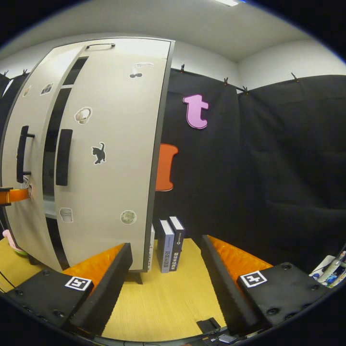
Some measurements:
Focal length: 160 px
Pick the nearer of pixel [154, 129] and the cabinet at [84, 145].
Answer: The cabinet at [84, 145].
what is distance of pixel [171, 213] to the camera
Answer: 33.3 in.
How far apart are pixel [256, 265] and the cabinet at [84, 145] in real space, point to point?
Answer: 11.3 in.
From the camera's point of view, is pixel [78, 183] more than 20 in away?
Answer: Nope.
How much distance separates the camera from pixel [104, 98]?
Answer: 9.2 in.
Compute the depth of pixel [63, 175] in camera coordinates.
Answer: 8.2 in.
